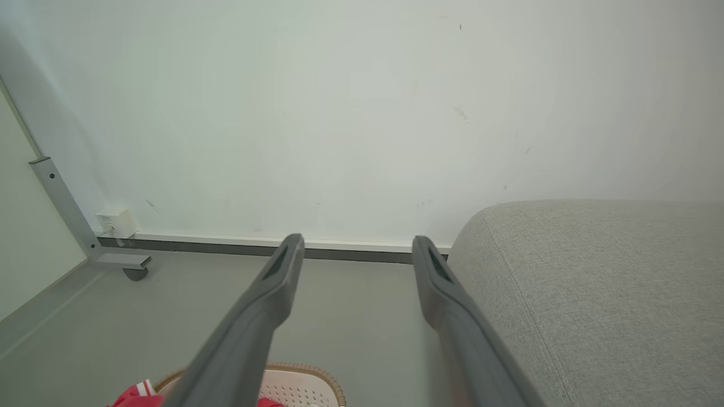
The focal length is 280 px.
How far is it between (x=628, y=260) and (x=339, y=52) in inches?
23.42

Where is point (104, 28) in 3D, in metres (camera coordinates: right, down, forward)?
(-0.598, -0.458, 0.603)

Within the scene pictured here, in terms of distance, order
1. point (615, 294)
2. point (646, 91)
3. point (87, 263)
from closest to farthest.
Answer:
point (615, 294) < point (646, 91) < point (87, 263)

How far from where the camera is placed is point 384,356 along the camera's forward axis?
23.16 inches

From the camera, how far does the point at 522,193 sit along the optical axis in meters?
0.68

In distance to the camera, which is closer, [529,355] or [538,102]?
[529,355]

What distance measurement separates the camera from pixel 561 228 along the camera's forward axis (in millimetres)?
349

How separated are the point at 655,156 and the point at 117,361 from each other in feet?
4.23

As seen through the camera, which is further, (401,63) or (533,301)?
(401,63)

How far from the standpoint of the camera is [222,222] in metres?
0.85

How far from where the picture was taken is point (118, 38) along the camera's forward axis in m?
0.61

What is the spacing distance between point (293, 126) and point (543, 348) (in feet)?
2.10

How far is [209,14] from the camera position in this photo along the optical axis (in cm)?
56.7

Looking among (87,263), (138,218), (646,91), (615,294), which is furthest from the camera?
(138,218)

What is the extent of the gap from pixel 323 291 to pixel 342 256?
0.436ft

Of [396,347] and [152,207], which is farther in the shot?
[152,207]

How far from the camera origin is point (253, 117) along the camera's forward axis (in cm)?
67.0

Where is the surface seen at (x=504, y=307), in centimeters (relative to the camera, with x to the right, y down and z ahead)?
(15.8, 9.2, 30.4)

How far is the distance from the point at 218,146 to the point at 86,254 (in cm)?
51.5

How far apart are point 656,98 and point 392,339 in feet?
2.46

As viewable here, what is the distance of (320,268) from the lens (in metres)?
0.84

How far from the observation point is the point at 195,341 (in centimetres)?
63.1

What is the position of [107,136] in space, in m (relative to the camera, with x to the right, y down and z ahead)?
(-0.711, -0.247, 0.749)
